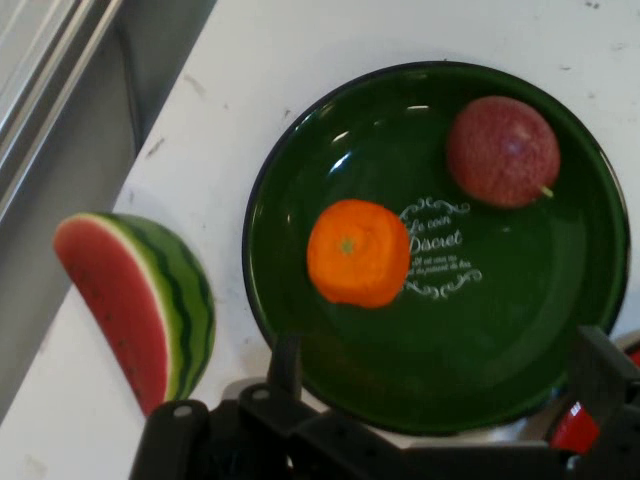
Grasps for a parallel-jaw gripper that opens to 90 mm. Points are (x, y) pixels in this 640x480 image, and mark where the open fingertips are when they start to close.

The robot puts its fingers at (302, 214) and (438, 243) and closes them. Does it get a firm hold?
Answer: Yes

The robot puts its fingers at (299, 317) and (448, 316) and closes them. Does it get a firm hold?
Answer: No

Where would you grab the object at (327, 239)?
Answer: [[302, 294], [420, 219]]

